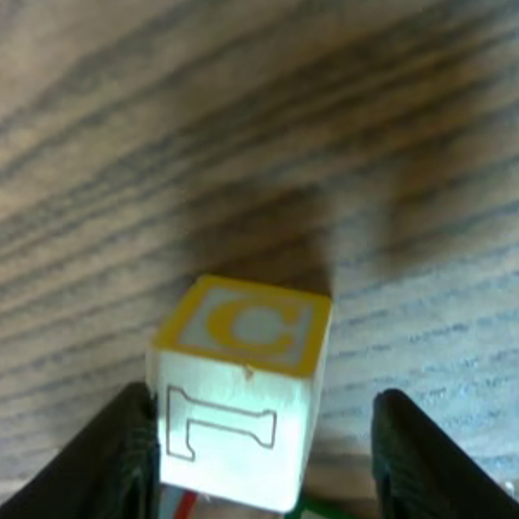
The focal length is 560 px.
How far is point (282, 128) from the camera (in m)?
0.11
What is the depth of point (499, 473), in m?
0.12
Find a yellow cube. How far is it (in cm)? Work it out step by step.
Location: (239, 345)
Opposite edges: (150, 374), (316, 406)
Apparent size = √((316 − 150)² + (406 − 374)²) = 169 px
True size ≈ 2.7 cm
Depth = focal length × true size ÷ apparent size = 560 × 2.7 ÷ 169 = 8.9 cm
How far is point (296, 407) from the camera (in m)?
0.09
